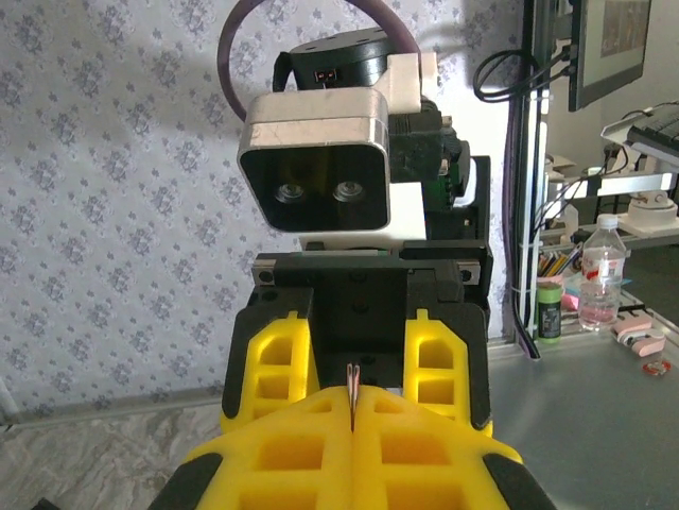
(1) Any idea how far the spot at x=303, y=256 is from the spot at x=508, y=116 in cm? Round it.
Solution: 61 cm
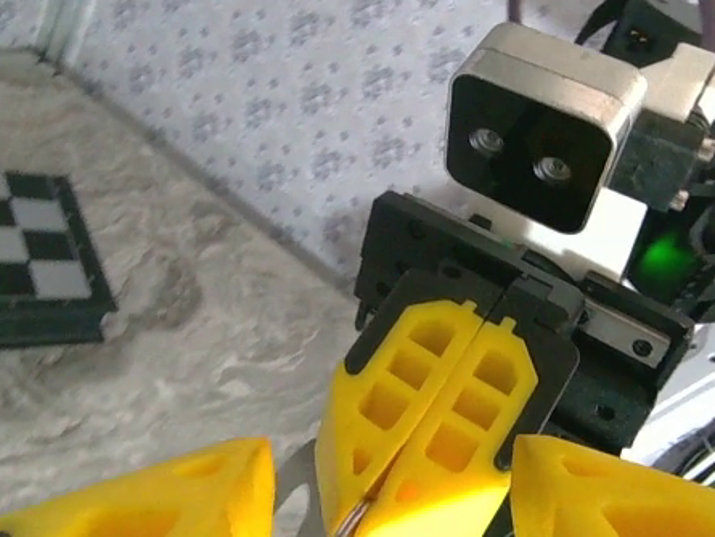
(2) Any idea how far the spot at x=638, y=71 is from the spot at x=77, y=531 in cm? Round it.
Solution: 14 cm
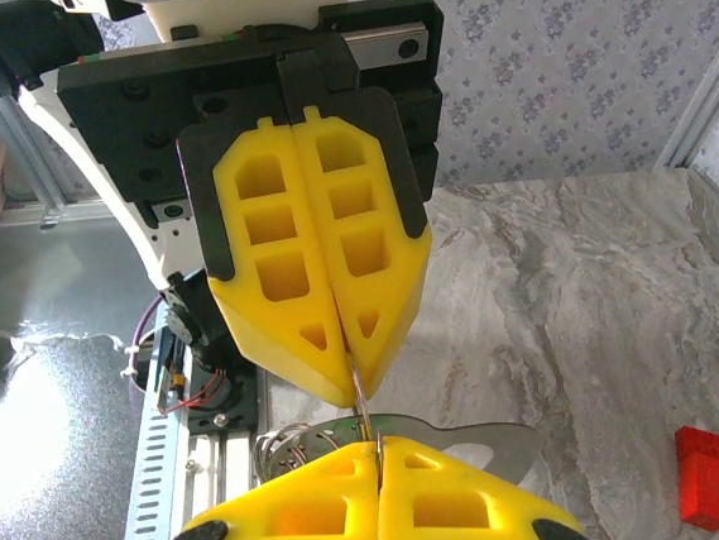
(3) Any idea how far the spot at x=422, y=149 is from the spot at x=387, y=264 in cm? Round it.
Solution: 7 cm
